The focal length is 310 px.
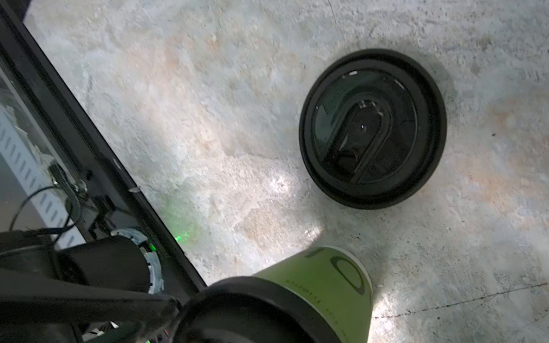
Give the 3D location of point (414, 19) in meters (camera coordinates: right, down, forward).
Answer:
(0.085, -0.085, 0.185)

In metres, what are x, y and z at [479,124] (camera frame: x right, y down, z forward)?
(0.119, -0.026, 0.170)

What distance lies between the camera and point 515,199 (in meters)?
0.163

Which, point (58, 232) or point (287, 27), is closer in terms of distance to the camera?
point (287, 27)

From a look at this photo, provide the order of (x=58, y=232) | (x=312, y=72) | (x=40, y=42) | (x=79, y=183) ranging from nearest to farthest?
(x=312, y=72) → (x=58, y=232) → (x=79, y=183) → (x=40, y=42)

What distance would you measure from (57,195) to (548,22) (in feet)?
1.406

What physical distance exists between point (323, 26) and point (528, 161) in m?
0.146

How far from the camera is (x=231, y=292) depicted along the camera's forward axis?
124 mm

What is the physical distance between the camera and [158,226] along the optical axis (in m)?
0.293

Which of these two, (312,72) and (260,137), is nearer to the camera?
(312,72)

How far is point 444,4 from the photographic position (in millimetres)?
177

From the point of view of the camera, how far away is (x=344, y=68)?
0.583ft

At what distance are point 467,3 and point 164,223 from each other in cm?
27.3

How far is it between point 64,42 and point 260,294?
331 mm

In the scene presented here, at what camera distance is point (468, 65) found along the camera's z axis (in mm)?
172

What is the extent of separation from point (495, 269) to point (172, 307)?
178mm

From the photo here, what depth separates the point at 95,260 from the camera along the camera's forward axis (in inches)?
9.79

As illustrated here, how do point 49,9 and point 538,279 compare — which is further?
point 49,9

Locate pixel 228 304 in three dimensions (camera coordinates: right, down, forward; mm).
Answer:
(-17, 49, 123)

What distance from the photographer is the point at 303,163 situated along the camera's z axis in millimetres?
224

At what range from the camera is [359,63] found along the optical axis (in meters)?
0.174

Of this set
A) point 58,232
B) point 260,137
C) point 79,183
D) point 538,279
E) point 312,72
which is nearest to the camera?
point 538,279

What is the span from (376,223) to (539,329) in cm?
10.9
